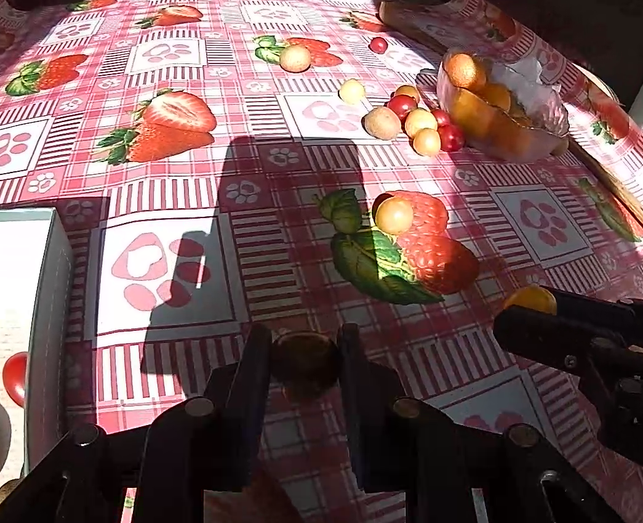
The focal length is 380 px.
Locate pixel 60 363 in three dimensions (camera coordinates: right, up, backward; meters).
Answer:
(-0.108, -0.045, -0.127)

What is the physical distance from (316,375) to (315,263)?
0.083m

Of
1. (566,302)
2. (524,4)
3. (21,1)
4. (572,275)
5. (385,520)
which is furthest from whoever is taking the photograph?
(21,1)

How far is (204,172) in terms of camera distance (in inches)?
8.21

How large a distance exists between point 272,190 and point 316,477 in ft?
0.486

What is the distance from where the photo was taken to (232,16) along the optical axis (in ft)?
1.217

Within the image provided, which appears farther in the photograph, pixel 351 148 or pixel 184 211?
pixel 351 148

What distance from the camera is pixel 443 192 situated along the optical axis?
0.236 meters

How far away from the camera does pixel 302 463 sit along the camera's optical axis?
129 mm

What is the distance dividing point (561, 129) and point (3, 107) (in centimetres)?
47.3

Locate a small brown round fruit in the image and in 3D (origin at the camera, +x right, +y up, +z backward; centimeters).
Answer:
(305, 363), at (-0.5, -3.0, -10.9)

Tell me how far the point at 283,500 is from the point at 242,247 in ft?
0.382

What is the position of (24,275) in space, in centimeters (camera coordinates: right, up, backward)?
(-14.4, -0.9, -14.3)

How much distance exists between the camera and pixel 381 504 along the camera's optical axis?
0.123 metres

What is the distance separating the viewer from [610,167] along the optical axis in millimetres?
323

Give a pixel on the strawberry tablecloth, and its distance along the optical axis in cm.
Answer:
[178, 74], 26.6 cm

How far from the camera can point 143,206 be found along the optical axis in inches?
7.22

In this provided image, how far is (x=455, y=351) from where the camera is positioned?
0.168 m

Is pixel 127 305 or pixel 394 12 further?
pixel 394 12
